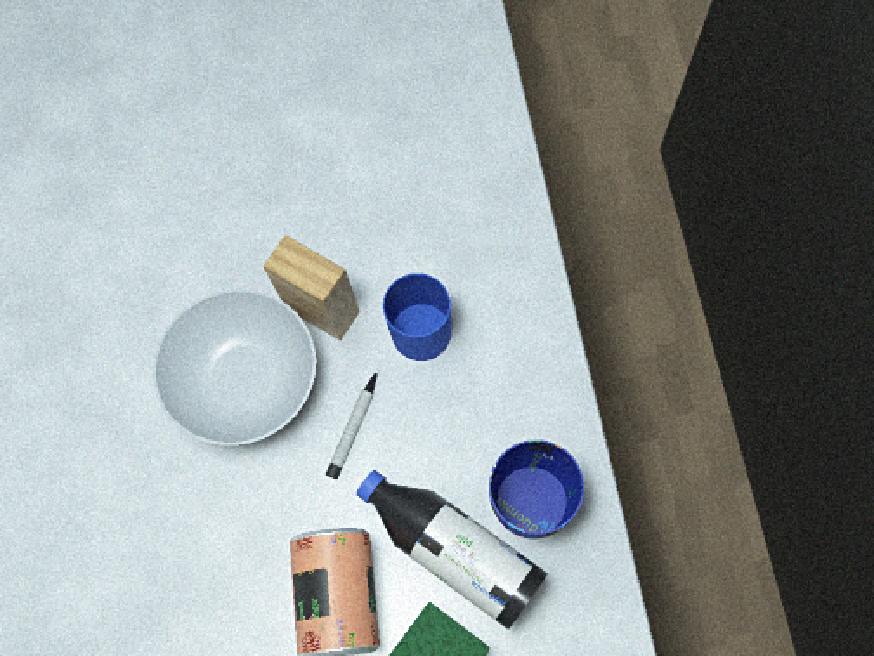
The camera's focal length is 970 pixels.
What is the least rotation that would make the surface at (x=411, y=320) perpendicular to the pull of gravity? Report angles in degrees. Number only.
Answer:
1
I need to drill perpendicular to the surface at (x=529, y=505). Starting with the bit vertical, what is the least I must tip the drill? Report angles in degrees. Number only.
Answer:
0
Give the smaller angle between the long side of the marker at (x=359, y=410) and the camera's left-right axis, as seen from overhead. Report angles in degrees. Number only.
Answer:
68
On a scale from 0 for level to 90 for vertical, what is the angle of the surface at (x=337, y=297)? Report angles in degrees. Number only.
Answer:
89
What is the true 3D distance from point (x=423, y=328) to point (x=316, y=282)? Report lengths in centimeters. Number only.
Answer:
14
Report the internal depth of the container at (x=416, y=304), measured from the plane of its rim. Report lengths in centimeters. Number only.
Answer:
8
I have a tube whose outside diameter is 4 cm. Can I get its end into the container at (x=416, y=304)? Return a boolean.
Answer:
True
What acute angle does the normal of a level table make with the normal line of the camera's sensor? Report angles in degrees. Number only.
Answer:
20
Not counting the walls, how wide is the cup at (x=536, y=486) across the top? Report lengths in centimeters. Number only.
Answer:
8
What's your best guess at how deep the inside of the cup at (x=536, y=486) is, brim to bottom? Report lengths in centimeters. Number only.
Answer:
8
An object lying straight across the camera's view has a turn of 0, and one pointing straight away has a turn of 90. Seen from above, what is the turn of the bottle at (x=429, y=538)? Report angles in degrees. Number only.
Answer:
37
